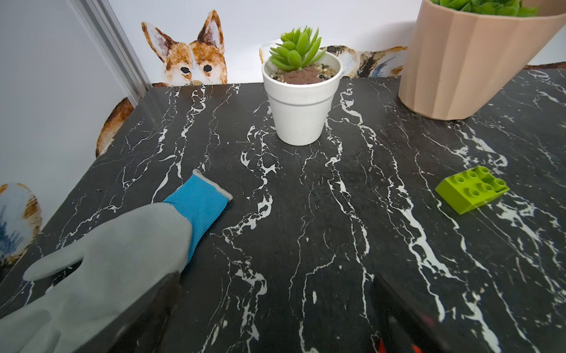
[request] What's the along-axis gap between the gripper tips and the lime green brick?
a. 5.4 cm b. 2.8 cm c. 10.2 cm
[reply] c. 10.2 cm
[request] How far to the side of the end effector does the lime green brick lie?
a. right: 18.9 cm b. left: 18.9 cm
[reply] a. right: 18.9 cm
